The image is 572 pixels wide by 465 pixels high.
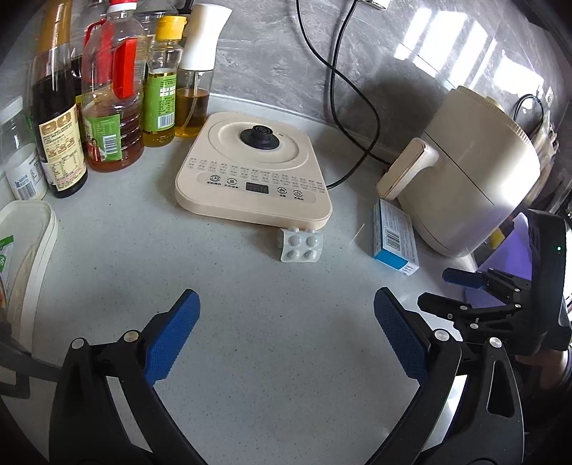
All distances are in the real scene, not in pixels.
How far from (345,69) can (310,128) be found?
0.130 m

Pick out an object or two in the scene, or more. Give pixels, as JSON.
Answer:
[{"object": "white tray", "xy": [25, 258]}]

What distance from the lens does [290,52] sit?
0.270 metres

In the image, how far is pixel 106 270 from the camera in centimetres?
14.2

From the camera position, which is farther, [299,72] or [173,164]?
[299,72]

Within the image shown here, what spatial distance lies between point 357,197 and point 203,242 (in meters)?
0.239

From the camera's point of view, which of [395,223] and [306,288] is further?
[395,223]

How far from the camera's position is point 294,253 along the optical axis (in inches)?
8.12

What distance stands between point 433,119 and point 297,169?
0.268 meters

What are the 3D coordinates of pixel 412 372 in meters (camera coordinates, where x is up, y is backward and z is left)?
(-0.055, -0.062, -0.049)

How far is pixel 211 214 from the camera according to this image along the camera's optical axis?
7.78 inches

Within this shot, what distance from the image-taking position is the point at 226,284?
0.177 meters

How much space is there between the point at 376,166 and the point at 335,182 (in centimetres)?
19.0

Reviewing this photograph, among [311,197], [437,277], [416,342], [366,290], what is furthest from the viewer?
[437,277]

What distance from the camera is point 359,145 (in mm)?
387

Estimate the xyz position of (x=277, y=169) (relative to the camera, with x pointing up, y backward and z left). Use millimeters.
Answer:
(73, -259, 9)

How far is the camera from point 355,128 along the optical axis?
1.261ft

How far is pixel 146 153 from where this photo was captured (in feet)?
0.806
